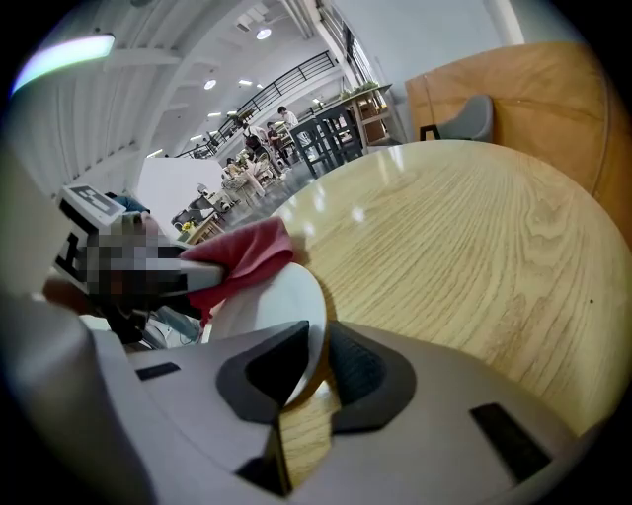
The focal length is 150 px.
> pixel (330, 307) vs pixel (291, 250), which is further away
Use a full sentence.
Between pixel (330, 307) and pixel (291, 250), the object deeper in the scene is pixel (291, 250).
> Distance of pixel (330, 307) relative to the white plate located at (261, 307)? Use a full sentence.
As the crow flies, the white plate located at (261, 307) to pixel (330, 307) is 8 cm.
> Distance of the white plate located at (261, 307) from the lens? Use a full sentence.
Seen from the camera, the white plate located at (261, 307) lies at a depth of 15 cm.
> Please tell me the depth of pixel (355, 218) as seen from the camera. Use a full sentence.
The estimated depth of pixel (355, 218) from the camera is 18 cm.
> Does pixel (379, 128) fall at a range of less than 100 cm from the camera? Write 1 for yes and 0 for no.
0
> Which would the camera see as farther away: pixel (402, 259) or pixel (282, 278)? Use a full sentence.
Measured from the camera, the farther of pixel (402, 259) and pixel (282, 278) is pixel (282, 278).
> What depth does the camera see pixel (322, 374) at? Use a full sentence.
The distance from the camera to pixel (322, 374) is 10 cm.
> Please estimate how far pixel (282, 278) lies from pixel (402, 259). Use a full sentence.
From pixel (282, 278) to pixel (402, 259) it is 12 cm.
